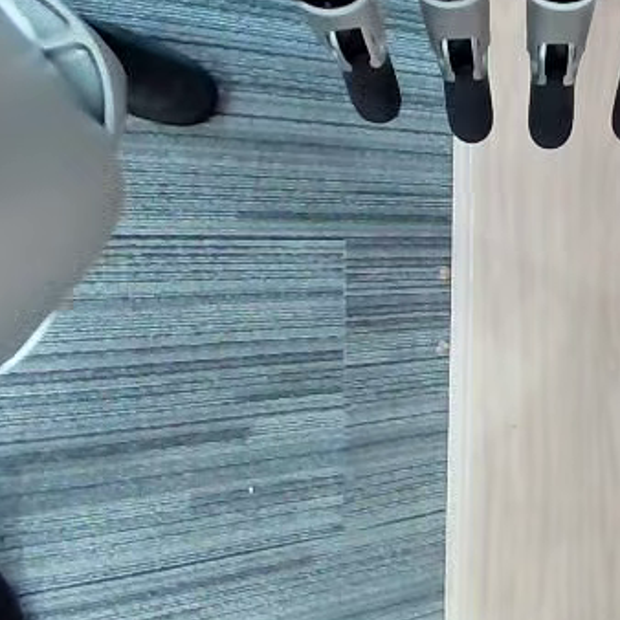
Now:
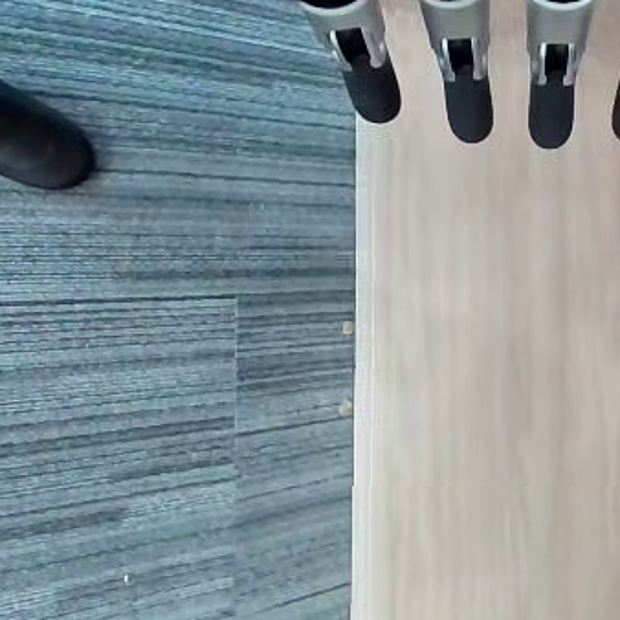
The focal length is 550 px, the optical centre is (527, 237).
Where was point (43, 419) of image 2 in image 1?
[178, 343]
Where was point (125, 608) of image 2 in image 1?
[250, 516]
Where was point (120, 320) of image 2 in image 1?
[244, 255]
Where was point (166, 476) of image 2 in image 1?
[284, 400]
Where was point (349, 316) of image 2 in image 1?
[445, 262]
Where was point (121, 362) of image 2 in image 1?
[245, 294]
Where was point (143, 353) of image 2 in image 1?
[264, 287]
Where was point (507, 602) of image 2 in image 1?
[591, 543]
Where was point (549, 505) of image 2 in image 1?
out of view
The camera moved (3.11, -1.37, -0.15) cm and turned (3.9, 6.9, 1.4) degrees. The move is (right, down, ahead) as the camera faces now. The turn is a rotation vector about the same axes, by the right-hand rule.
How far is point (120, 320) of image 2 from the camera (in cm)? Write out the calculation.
In image 1: (244, 255)
Lens distortion: small
With the camera's turn undone = (244, 255) rotated by (-3.9, -6.9, -1.4) degrees = (153, 304)
Shift in x = 153 − 120 = 33 px
Pixels from centre = 153 − 527 = -374 px
Depth = (focal length × move right − pixels from centre × move ahead) ÷ shift = (550 × 3.11 − (-374) × (-0.15)) ÷ 33 = (1710.5 − 56.1) ÷ 33 = 1654.4 ÷ 33 = 50.1 cm
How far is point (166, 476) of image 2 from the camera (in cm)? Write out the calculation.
In image 1: (284, 400)
Lens distortion: small
With the camera's turn undone = (284, 400) rotated by (-3.9, -6.9, -1.4) degrees = (198, 461)
Shift in x = 198 − 166 = 32 px
Pixels from centre = 198 − 527 = -329 px
Depth = (focal length × move right − pixels from centre × move ahead) ÷ shift = (550 × 3.11 − (-329) × (-0.15)) ÷ 32 = (1710.5 − 49.35) ÷ 32 = 1661.15 ÷ 32 = 51.9 cm
